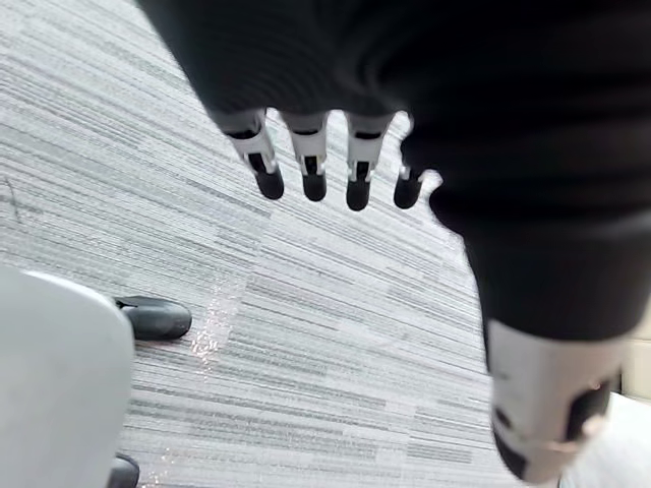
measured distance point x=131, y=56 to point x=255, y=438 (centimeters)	69
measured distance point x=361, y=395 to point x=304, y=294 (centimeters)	25
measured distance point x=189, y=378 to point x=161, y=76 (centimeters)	52
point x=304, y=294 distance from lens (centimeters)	62
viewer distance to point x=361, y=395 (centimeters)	66
